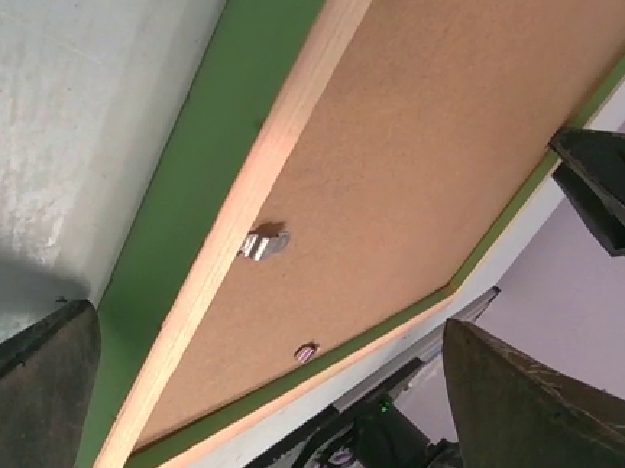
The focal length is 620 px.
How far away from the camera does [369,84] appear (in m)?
0.167

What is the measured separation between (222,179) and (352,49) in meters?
0.048

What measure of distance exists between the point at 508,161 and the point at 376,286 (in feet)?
0.351

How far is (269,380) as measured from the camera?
11.17 inches

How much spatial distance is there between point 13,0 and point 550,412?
0.318 feet

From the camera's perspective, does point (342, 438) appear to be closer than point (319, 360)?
No

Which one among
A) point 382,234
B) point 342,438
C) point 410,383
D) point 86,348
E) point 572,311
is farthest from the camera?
point 572,311

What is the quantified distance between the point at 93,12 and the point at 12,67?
0.051 feet

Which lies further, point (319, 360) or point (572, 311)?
point (572, 311)

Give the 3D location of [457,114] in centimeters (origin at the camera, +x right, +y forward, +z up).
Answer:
(5.3, 23.6, 4.4)

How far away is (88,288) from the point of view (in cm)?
14.3

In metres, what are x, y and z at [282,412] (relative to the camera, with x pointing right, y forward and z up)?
(-0.019, 0.378, -0.110)

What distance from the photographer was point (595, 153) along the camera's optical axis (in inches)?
14.55

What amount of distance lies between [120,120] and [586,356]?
79.4 cm

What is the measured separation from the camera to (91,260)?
137mm

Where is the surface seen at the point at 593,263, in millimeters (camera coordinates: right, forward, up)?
(336, 764, -36)

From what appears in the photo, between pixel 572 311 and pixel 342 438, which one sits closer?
pixel 342 438

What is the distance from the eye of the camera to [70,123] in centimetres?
10.7

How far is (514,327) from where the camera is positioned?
0.840 metres

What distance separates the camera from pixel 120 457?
0.556ft

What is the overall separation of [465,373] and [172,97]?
0.272 feet

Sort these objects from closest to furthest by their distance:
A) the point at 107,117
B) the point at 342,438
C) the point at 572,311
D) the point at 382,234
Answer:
the point at 107,117, the point at 382,234, the point at 342,438, the point at 572,311

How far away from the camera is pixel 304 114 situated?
0.125 m
